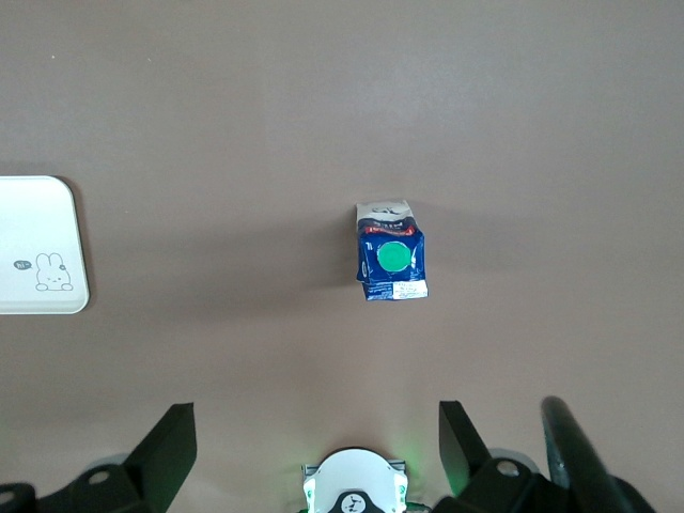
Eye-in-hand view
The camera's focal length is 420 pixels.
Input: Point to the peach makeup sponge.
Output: not in this picture
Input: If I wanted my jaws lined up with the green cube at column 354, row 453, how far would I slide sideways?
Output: not in frame
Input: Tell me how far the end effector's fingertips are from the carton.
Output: 28.1 cm
